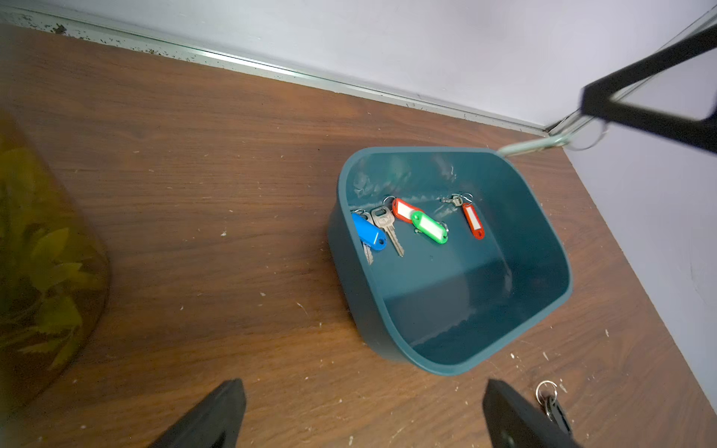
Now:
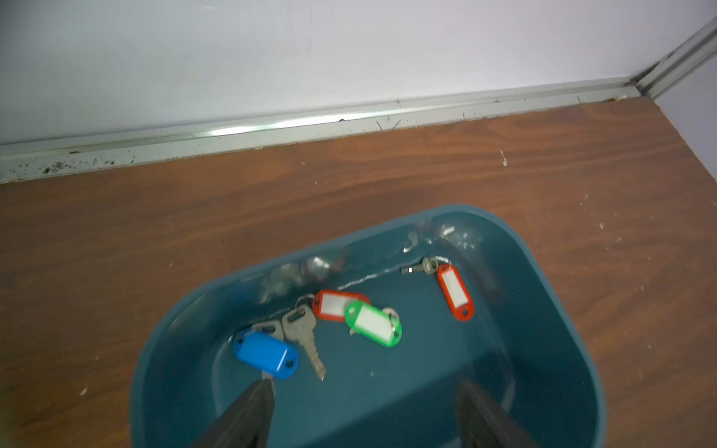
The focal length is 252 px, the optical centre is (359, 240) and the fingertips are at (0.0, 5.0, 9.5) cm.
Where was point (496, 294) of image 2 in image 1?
[500, 221]
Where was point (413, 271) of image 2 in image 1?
[448, 202]
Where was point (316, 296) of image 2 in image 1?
[393, 201]
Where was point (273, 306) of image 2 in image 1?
[365, 201]
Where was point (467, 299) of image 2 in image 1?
[480, 226]
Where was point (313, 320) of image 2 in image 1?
[392, 217]
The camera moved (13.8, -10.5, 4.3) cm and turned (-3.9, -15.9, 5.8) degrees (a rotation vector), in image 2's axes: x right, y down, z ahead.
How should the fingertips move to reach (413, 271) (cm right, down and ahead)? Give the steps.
Match in image 1: (448, 202)
Lens distortion: small
Corrected for the turn = (448, 202) rotated by (3.9, 15.9, -5.8) degrees = (534, 163)
Disparity in x = 534 - 413 = 121 px
Pixels from centre = 534 - 359 = 175 px
Depth = (focal length · move right - pixels from centre · move ahead) / disparity = (252 · 13.8 - 175 · 4.3) / 121 = (3477.6 - 752.5) / 121 = 2725.1 / 121 = 22.5 cm
Right of the camera ≈ 4.9 cm
Down from the camera ≈ 2.5 cm
Offset = (right, down, depth) - fingertips = (4.9, 2.5, 22.5) - (0.0, 5.0, 9.5) = (4.9, -2.5, 13.0) cm
Is that point where the fingertips would close? no
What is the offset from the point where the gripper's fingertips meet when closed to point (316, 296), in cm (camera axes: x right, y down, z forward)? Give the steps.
Match in image 1: (393, 201)
Lens distortion: small
Corrected for the turn = (393, 201) rotated by (3.9, 15.9, -5.8) degrees = (464, 172)
Disparity in x = 464 - 316 = 148 px
Pixels from centre = 464 - 359 = 105 px
Depth = (focal length · move right - pixels from centre · move ahead) / disparity = (252 · 13.8 - 105 · 4.3) / 148 = (3477.6 - 451.5) / 148 = 3026.1 / 148 = 20.4 cm
Right of the camera ≈ -3.4 cm
Down from the camera ≈ 4.2 cm
Offset = (right, down, depth) - fingertips = (-3.4, 4.2, 20.4) - (0.0, 5.0, 9.5) = (-3.4, -0.8, 10.9) cm
Is that point where the fingertips would close? no
